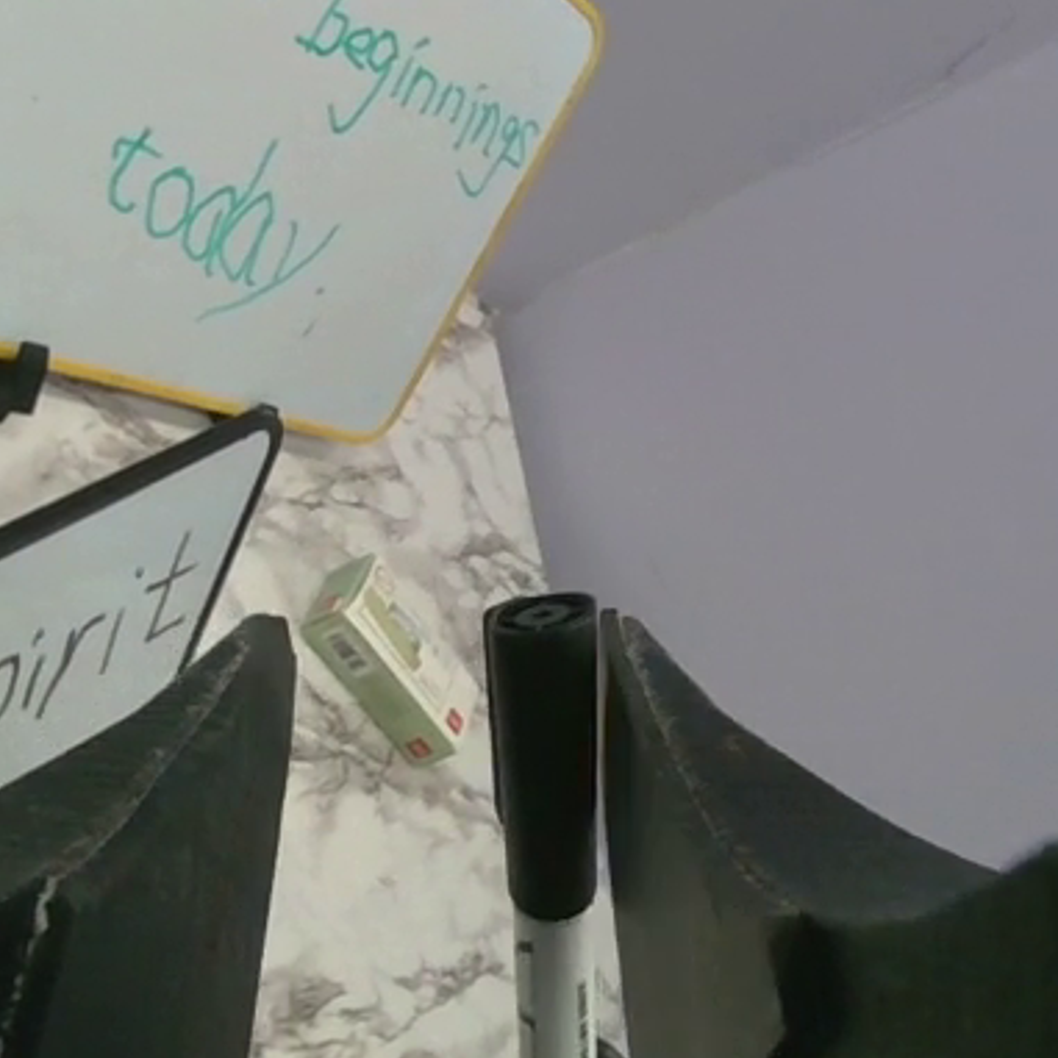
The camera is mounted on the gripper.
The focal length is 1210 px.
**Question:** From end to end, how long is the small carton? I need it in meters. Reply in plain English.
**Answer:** Best guess, 0.120 m.

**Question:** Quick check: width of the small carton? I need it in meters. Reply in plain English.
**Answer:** Looks like 0.049 m.

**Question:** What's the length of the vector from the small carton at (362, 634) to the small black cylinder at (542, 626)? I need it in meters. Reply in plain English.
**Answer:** Roughly 0.520 m.

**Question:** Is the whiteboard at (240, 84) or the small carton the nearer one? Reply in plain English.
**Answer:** Closer: the whiteboard

